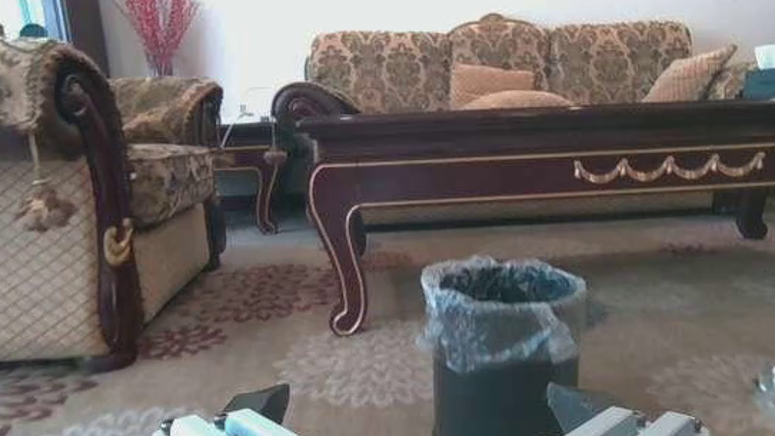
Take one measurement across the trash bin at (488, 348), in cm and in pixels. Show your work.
Actual size ≈ 19.7 cm
Edges: (432, 350), (577, 347)
Apparent size = sqrt((577 - 432)^2 + (350 - 347)^2) = 145 px
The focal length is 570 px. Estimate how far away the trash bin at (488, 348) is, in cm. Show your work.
Depth = focal length * actual size / apparent size = 570 * 19.7 / 145 = 77.4 cm
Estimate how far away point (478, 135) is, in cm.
125.7
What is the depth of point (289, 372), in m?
1.180
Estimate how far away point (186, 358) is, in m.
1.271
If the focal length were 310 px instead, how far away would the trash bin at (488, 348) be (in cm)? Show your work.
Depth = focal length * actual size / apparent size = 310 * 19.7 / 145 = 42.1 cm
